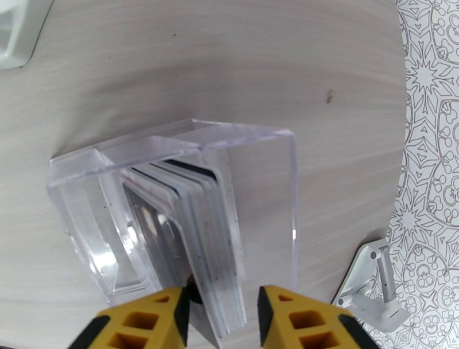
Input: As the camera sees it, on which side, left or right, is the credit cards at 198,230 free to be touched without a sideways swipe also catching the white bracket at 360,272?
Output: Left.
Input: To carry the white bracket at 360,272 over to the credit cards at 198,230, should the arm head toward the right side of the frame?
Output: No.
